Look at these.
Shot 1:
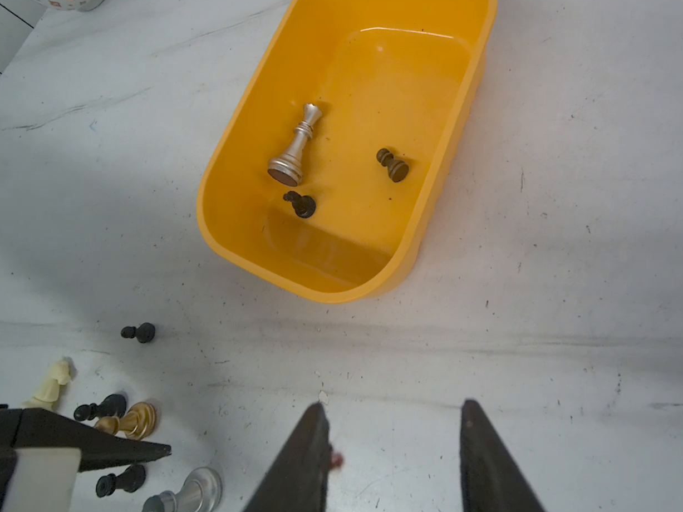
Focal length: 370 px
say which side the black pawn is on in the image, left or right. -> Left
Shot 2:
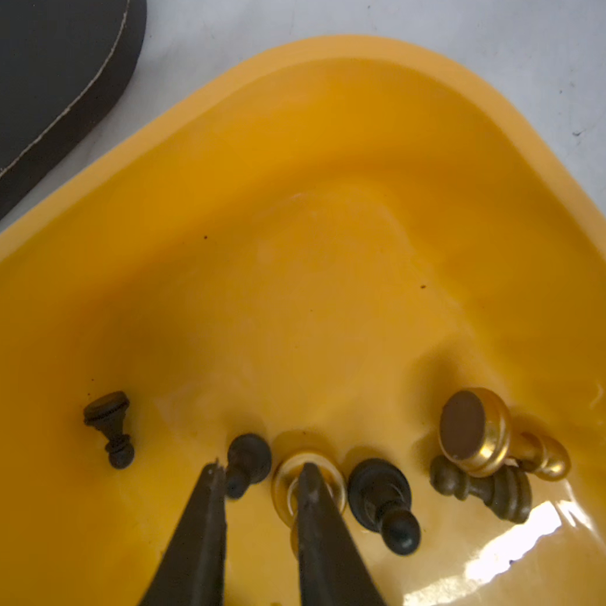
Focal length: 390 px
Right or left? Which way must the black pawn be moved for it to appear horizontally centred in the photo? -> Right
